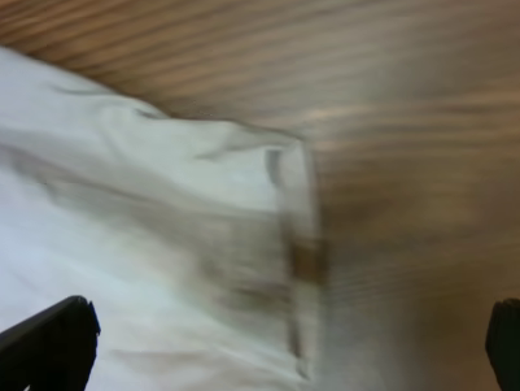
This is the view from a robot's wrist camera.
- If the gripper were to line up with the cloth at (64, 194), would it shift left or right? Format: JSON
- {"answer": "left"}
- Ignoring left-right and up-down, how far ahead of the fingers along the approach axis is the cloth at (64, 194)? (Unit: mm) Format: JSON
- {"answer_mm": 142}
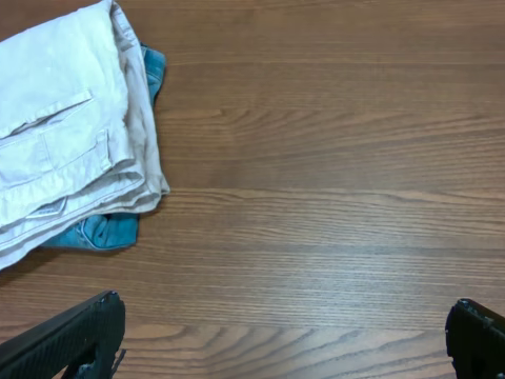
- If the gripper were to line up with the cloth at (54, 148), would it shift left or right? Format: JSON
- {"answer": "left"}
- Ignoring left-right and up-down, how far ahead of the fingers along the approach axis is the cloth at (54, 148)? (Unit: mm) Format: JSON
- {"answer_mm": 279}
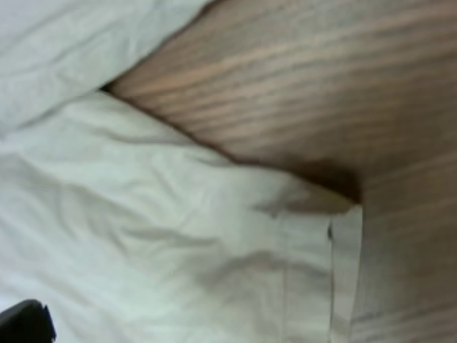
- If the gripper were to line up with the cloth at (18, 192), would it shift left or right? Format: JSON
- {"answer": "left"}
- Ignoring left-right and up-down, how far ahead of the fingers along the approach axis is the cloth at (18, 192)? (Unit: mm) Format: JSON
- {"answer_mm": 177}
